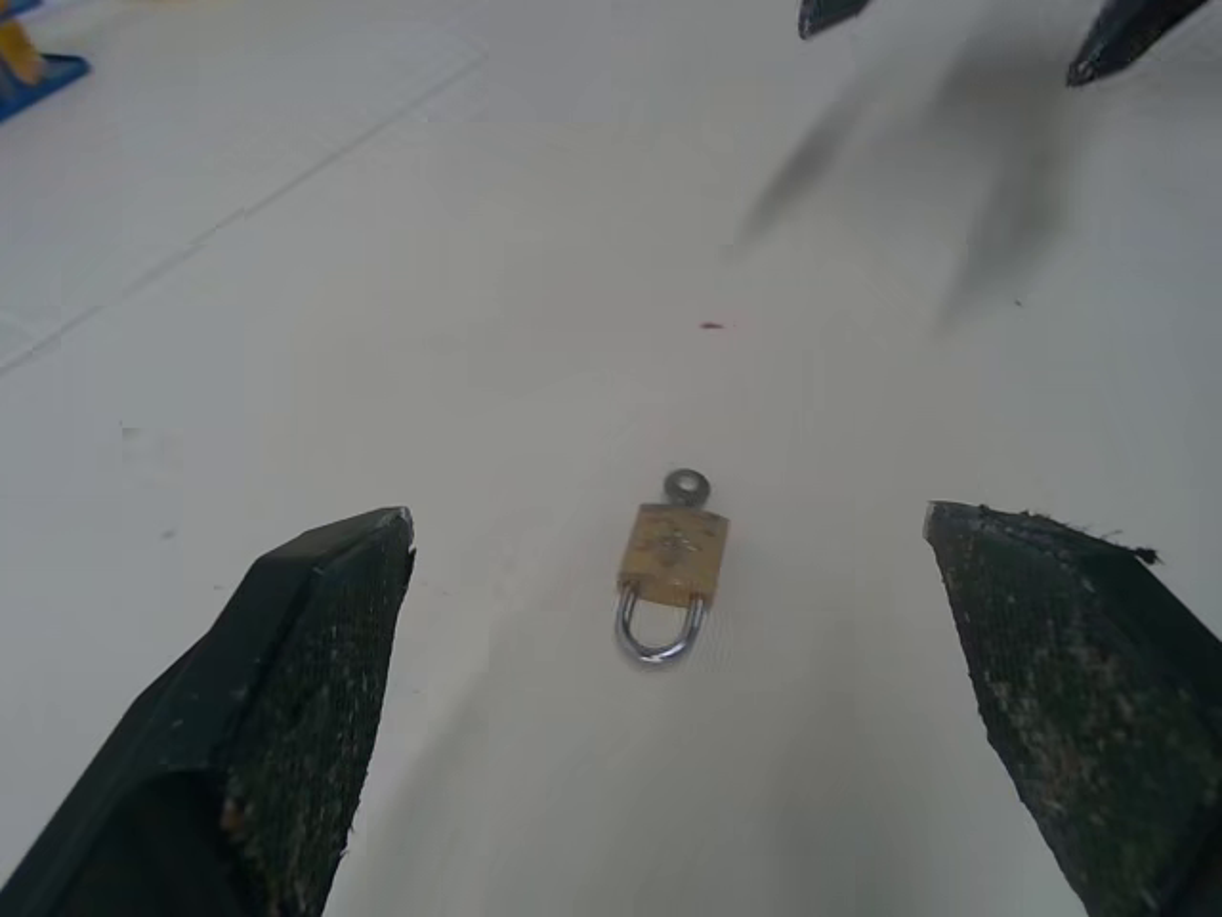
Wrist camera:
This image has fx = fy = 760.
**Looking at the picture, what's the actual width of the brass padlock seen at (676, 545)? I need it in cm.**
About 2.5 cm.

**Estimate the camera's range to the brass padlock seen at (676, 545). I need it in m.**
About 0.193 m.

